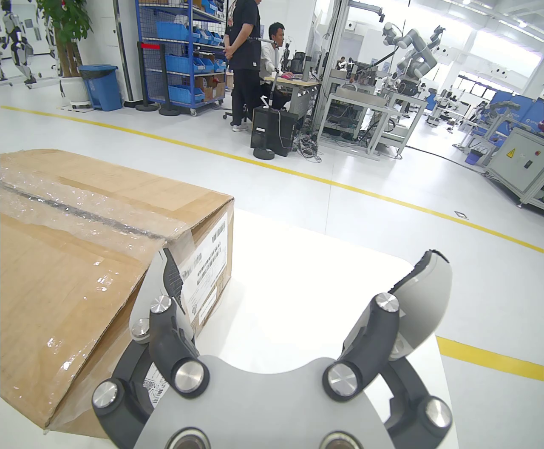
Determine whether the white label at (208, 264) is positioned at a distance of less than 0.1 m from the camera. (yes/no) No
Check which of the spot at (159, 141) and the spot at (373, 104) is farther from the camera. spot at (373, 104)
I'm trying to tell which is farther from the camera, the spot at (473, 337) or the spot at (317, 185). spot at (317, 185)
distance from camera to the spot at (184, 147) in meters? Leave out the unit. 2.19
